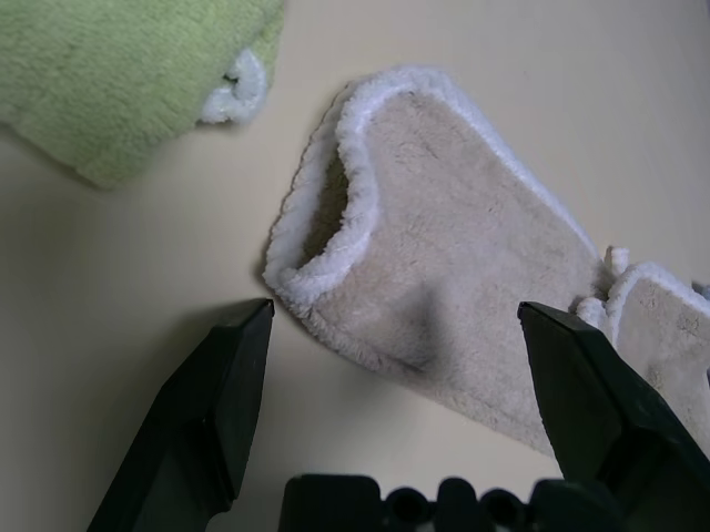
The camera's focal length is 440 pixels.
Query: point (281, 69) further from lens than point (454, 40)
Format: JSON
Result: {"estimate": false}
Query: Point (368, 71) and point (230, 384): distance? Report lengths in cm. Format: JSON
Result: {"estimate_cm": 13.0}
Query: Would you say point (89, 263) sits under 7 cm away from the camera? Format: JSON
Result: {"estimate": false}
